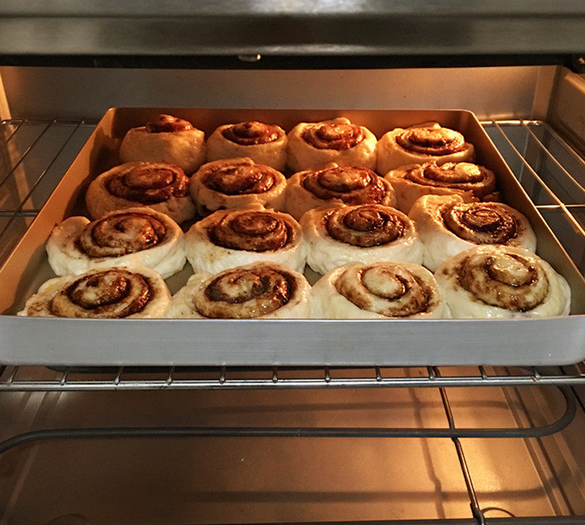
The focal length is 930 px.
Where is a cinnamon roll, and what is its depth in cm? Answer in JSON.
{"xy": [102, 294], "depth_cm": 44.3}
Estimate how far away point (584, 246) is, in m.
0.513
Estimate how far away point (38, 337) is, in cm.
39.5
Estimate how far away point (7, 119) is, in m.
0.564
